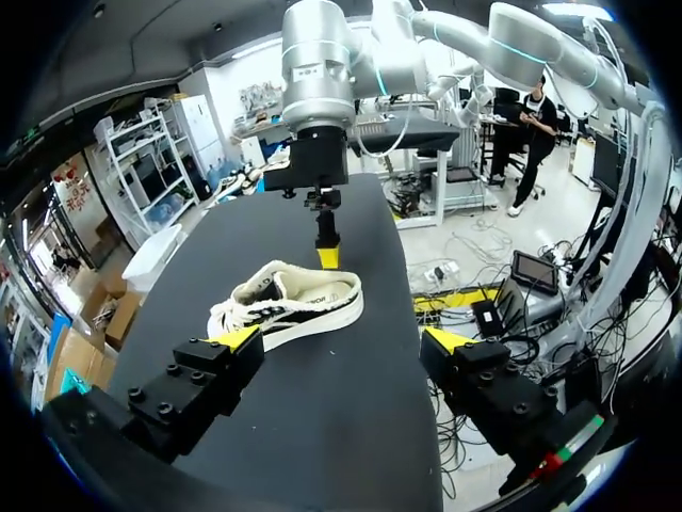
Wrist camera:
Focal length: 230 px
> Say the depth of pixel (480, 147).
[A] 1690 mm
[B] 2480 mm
A
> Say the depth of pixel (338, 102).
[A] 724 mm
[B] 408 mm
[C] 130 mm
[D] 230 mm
D
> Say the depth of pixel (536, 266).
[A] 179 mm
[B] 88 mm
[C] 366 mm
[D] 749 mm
D
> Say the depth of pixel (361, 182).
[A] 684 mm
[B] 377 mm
A
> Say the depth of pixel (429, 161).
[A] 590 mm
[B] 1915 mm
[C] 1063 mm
B
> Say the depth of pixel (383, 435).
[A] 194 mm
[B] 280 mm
A
